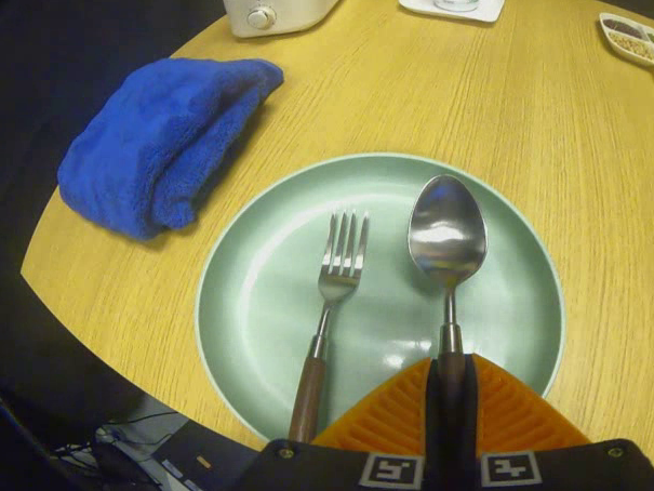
Pixel column 479, row 78 vs pixel column 575, row 293: is the first one nearer the camera?
=> no
depth of pixel column 204, row 234 relative to the green plate located at column 514, row 276, how much more
Reply in plain English.
=> Pixel column 204, row 234 is farther by 7.1 centimetres.
Is the fork located at column 331, row 296 nearer than 10 centimetres to the camera or not?
=> no
From where the camera sits, does pixel column 284, row 278 lie nearer than pixel column 175, row 244?
=> yes
